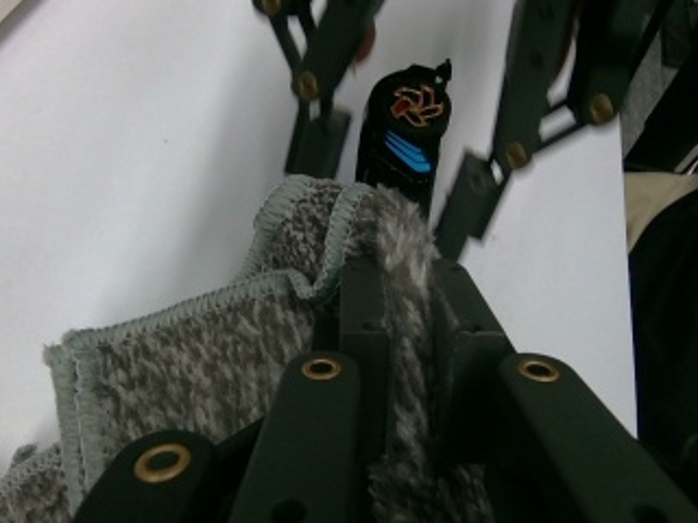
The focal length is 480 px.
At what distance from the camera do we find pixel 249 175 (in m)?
0.207

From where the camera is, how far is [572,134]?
121mm

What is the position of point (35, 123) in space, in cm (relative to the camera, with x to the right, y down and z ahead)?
(-13.7, -6.1, 20.9)

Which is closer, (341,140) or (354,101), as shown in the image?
(341,140)

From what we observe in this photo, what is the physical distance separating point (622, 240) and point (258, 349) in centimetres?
18.0

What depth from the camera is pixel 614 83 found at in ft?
0.364

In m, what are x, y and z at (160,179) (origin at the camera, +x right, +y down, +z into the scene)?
(-0.081, -0.035, 0.204)

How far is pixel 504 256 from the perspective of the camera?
7.92 inches

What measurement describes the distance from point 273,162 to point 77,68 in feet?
0.338

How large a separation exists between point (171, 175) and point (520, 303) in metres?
0.157

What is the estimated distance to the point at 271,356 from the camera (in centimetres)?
9.7

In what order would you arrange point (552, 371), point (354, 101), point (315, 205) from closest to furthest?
point (552, 371)
point (315, 205)
point (354, 101)

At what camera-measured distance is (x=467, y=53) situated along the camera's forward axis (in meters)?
0.236

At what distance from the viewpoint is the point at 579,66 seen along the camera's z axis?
0.118m

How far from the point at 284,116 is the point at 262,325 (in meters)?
0.145

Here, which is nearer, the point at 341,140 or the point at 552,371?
the point at 552,371

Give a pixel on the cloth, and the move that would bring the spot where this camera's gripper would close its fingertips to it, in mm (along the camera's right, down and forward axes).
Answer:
(210, 360), offset (-41, 13, -14)

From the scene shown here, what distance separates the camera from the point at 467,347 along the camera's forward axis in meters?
0.072
